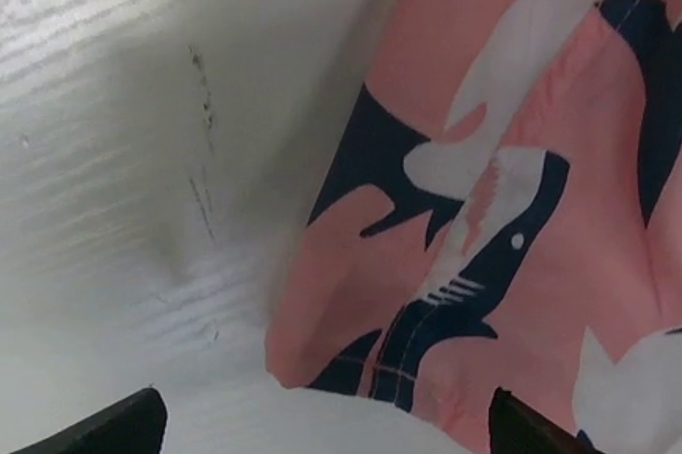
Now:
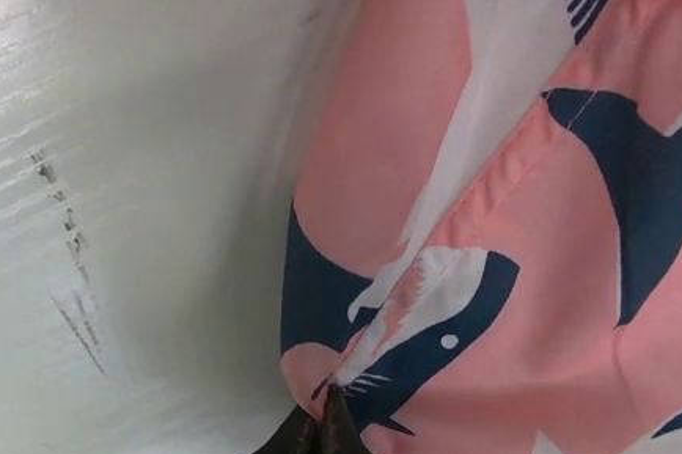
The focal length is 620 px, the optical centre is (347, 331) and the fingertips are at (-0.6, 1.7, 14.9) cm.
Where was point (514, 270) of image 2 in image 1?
[566, 169]
